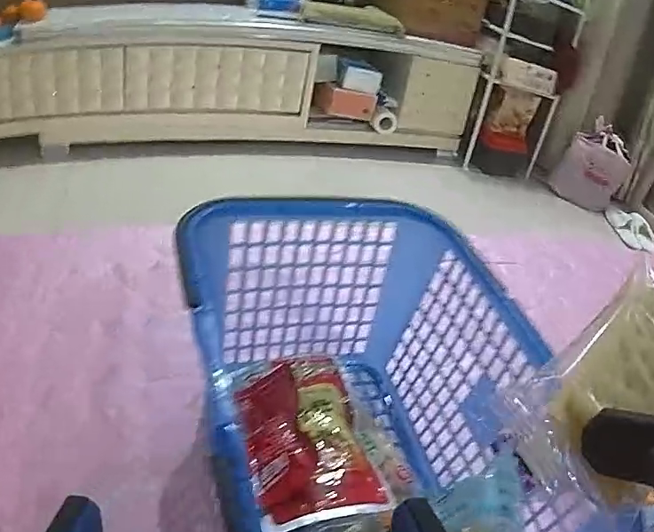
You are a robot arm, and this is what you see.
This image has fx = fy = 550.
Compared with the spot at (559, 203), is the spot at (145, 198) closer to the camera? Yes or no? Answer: yes
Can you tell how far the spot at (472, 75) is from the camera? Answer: 1.66 m
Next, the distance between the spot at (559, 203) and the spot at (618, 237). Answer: 0.25 m
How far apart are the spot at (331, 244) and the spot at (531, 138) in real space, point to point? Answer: 1.72 m
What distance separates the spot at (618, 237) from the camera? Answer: 1.75 m
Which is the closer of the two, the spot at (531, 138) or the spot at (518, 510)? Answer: the spot at (518, 510)
